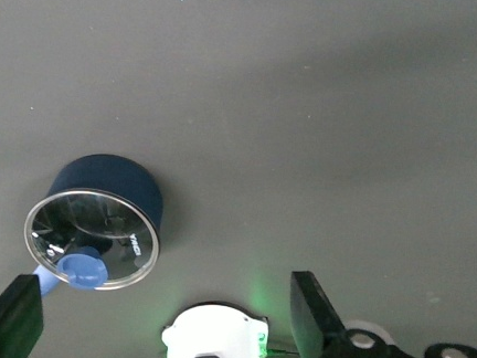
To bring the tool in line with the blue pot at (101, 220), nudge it left.
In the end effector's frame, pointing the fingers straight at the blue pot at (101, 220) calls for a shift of 10.3 cm to the left and 6.7 cm down.
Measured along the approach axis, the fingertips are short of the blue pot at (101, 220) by 34.7 cm.
